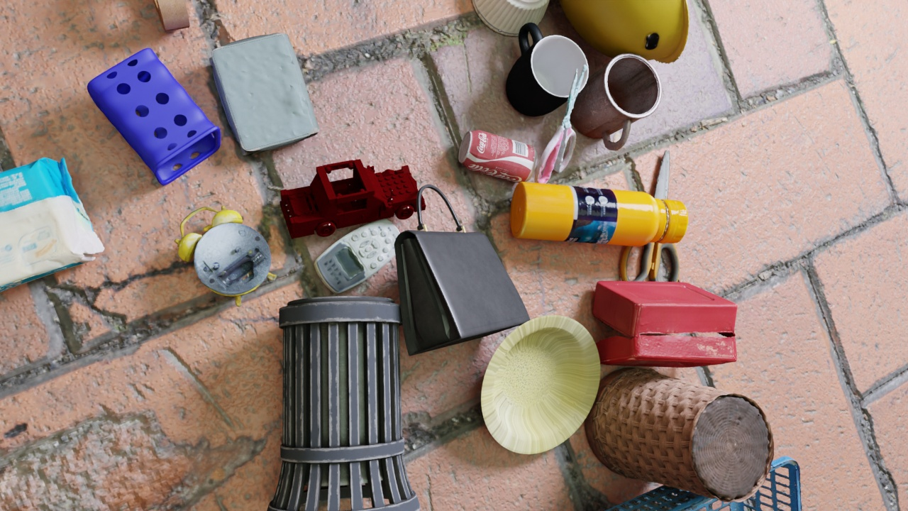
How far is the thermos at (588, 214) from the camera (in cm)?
89.1
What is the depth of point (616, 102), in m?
0.862
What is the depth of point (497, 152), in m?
0.846
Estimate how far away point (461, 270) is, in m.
0.751
